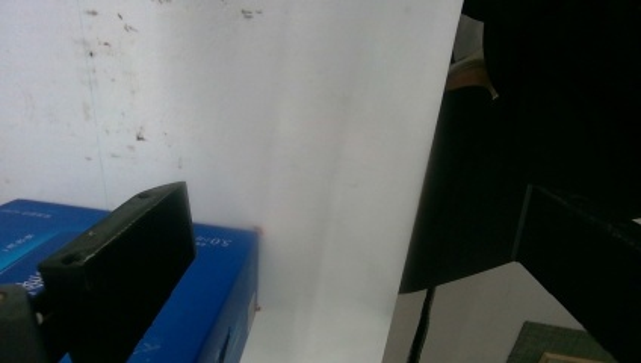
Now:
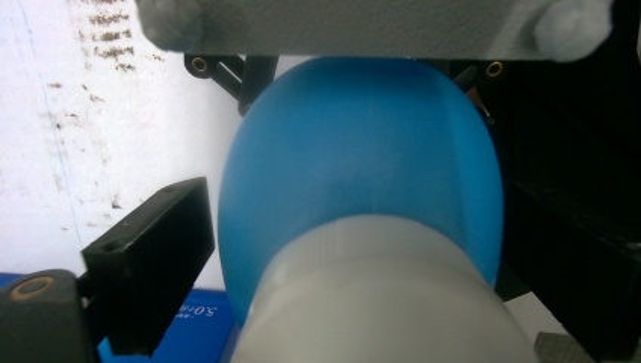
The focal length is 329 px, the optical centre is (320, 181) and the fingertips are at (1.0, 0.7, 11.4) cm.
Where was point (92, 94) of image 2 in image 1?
[127, 24]
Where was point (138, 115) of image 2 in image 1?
[169, 48]
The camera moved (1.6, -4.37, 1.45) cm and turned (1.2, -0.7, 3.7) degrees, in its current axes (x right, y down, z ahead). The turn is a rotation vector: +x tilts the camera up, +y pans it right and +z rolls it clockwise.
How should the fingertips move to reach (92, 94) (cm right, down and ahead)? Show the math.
Same point in image 1: (127, 24)
Lens distortion: small
Corrected for the turn = (127, 24) rotated by (-1.2, 0.7, -3.7) degrees = (125, 46)
Shift in y = 46 - 94 = -48 px
Pixels from centre = 46 - 181 = -135 px
Depth = (focal length × move down - pixels from centre × move ahead) / shift = (329 × (-4.37) - (-135) × 1.45) / (-48) = (-1437.73 - (-195.75)) / (-48) = -1241.98 / (-48) = 25.9 cm
Right of the camera ≈ -18.2 cm
Down from the camera ≈ -6.9 cm
Offset = (right, down, depth) - fingertips = (-18.2, -6.9, 25.9) - (1.0, 0.7, 11.4) = (-19.2, -7.6, 14.5) cm
Would closing now pinch that exact spot? no
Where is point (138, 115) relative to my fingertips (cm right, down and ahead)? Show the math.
Same point in image 1: (169, 48)
Lens distortion: small
Corrected for the turn = (169, 48) rotated by (-1.2, 0.7, -3.7) degrees = (167, 66)
Shift in y = 66 - 115 = -49 px
Pixels from centre = 66 - 181 = -115 px
Depth = (focal length × move down - pixels from centre × move ahead) / shift = (329 × (-4.37) - (-115) × 1.45) / (-49) = (-1437.73 - (-166.75)) / (-49) = -1270.98 / (-49) = 25.9 cm
Right of the camera ≈ -14.5 cm
Down from the camera ≈ -5.3 cm
Offset = (right, down, depth) - fingertips = (-14.5, -5.3, 25.9) - (1.0, 0.7, 11.4) = (-15.5, -6.0, 14.5) cm
Would closing now pinch that exact spot? no
